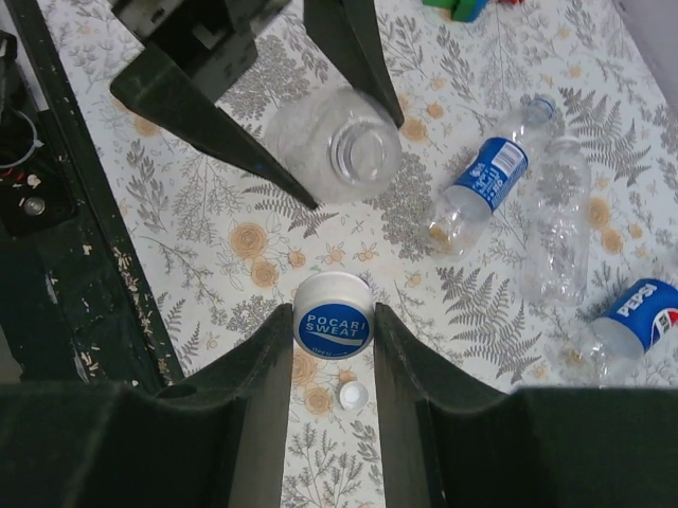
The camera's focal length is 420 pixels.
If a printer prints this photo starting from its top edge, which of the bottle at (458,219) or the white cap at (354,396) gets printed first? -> the bottle
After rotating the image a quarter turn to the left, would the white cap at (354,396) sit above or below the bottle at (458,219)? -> below
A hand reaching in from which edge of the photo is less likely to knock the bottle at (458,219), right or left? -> left
